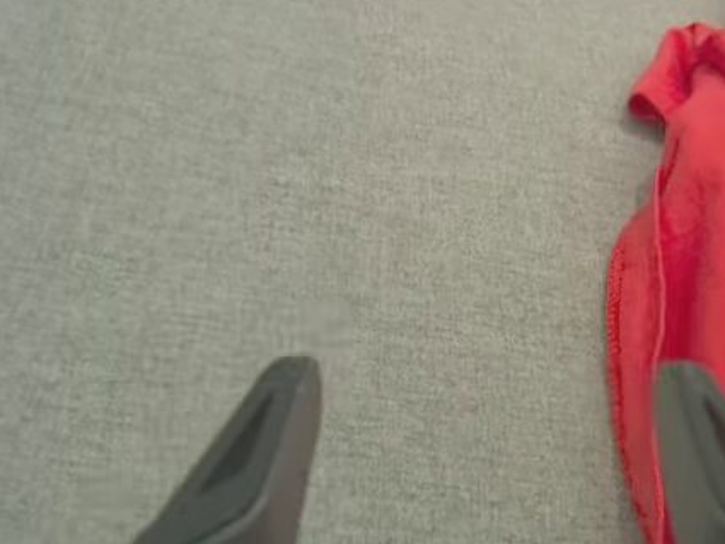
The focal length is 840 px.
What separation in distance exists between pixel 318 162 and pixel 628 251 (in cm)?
9.2

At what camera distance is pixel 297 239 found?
8.63 inches

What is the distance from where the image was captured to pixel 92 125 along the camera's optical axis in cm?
23.9

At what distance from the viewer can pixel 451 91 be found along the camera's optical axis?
28.2 cm

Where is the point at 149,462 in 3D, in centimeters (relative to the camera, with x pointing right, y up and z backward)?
(-4.3, -3.9, -17.2)

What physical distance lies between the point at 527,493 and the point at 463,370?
3.4 centimetres

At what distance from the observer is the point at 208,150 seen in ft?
0.785

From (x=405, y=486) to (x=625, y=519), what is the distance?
51mm

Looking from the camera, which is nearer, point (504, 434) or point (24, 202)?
point (504, 434)

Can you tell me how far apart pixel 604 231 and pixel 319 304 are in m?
0.092

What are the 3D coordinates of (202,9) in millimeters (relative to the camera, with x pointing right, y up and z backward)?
(-52, 88, -294)

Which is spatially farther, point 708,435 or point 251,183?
point 251,183

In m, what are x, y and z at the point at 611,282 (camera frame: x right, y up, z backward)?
(0.069, -0.002, -0.221)

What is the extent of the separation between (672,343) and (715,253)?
25 mm

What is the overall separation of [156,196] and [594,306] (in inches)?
4.68

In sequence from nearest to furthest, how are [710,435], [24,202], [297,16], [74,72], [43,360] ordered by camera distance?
[710,435]
[43,360]
[24,202]
[74,72]
[297,16]

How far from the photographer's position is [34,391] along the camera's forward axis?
0.589 ft

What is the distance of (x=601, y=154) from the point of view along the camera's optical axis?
269mm

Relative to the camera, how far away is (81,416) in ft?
0.581

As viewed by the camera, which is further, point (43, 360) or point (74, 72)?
point (74, 72)

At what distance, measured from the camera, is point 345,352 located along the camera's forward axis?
0.197 m

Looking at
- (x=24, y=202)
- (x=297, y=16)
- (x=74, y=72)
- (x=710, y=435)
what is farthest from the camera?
(x=297, y=16)

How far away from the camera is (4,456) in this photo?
0.555 feet
